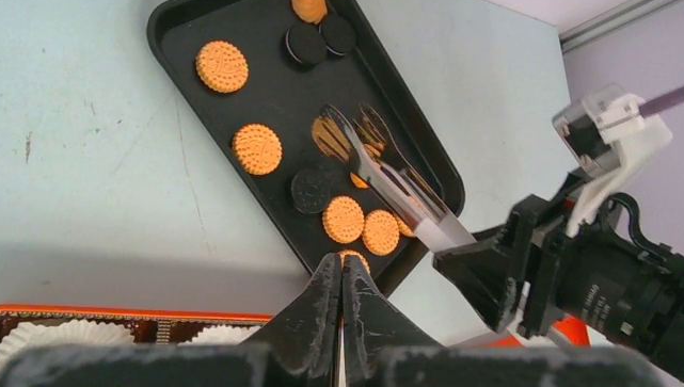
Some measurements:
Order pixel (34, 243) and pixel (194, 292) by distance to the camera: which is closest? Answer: pixel (34, 243)
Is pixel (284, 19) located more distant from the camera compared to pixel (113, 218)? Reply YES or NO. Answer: YES
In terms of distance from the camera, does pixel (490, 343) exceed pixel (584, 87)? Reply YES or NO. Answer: NO
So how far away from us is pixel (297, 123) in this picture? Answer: 47.2 cm
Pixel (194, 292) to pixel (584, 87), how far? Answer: 77.0 cm
